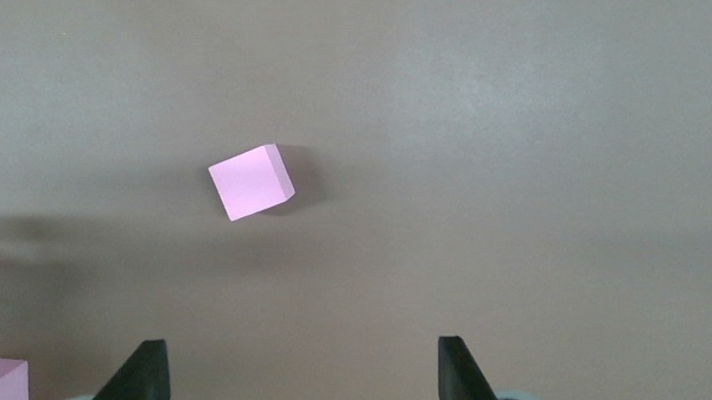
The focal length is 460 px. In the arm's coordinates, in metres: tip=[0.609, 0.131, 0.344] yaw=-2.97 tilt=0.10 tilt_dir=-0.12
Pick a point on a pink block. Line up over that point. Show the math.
Pink block: at (252, 181)
Spot straight below the gripper: (353, 202)
Error right in the picture: about -0.096 m
Error up in the picture: about 0.031 m
Picture right, in the arm's axes = (cos(yaw), sin(yaw)) = (cos(-2.97), sin(-2.97)) = (-0.985, -0.171)
Picture up, in the arm's axes = (-sin(yaw), cos(yaw)) = (0.171, -0.985)
Move = error right * picture right + error up * picture up = -0.096 * (-0.985, -0.171) + 0.031 * (0.171, -0.985) = (0.100, -0.014) m
Goal = tip + move = (0.609, 0.131) + (0.100, -0.014) = (0.709, 0.117) m
Length of the move = sqrt(0.100^2 + (-0.014)^2) = 0.101 m
Lined up to begin with (within 0.02 m)? 0.101 >= 0.02, so no
